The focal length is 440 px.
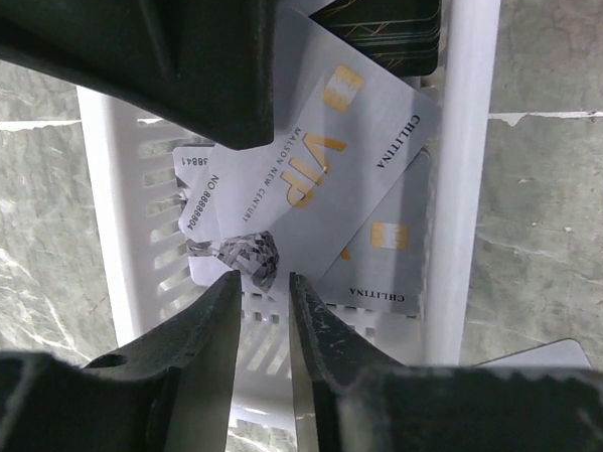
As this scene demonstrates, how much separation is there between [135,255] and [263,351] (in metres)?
0.062

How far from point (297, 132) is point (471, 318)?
0.280ft

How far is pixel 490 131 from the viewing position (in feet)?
0.434

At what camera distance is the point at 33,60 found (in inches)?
3.15

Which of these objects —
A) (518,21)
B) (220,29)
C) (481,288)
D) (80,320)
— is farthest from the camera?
(80,320)

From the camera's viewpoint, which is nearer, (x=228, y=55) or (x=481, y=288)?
(x=228, y=55)

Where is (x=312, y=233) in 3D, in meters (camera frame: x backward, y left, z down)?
(-0.147, -0.004, 0.002)

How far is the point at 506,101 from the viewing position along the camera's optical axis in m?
0.129

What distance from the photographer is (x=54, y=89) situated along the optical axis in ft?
0.573

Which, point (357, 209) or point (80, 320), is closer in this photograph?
point (357, 209)

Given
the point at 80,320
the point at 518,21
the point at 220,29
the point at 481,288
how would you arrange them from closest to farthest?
the point at 220,29 < the point at 518,21 < the point at 481,288 < the point at 80,320

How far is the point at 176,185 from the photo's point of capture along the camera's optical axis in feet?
0.510

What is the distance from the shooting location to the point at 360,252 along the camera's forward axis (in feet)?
0.474

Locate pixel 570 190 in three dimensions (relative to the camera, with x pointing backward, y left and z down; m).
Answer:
(-0.130, -0.079, -0.010)

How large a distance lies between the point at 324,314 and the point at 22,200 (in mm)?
167

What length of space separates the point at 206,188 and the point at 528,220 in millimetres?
105

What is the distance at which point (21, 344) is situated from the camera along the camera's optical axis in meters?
0.224

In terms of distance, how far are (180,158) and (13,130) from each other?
93mm

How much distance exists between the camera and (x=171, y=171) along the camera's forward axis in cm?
15.5

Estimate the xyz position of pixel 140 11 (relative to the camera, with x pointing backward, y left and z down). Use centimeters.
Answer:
(-8.1, 3.1, -4.1)

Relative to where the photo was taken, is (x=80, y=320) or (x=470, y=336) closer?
(x=470, y=336)

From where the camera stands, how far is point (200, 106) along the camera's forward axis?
0.342ft

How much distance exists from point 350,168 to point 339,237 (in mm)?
23
